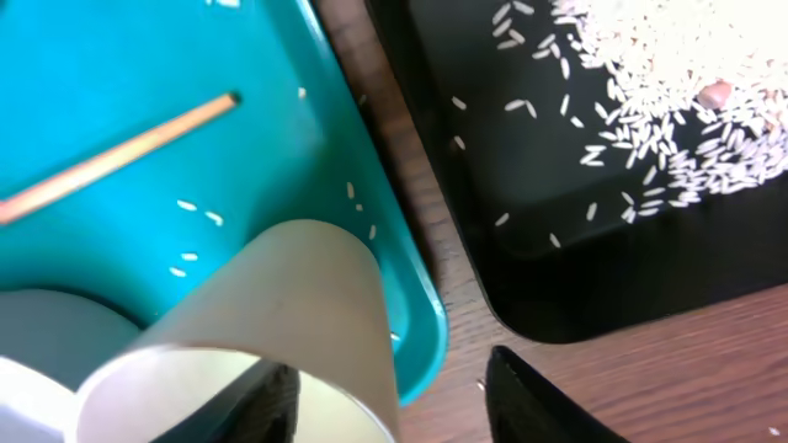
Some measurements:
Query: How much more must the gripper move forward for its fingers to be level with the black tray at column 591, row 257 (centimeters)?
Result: 6 centimeters
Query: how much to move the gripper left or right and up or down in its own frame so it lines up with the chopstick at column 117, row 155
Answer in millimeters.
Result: 100 millimeters left, 32 millimeters up
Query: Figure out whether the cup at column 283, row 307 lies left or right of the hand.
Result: Left
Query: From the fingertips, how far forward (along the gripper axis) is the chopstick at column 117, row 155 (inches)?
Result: 3 inches
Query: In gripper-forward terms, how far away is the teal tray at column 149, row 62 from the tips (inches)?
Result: 3 inches
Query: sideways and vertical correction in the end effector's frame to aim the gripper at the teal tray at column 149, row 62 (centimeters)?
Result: 8 centimeters left, 6 centimeters up
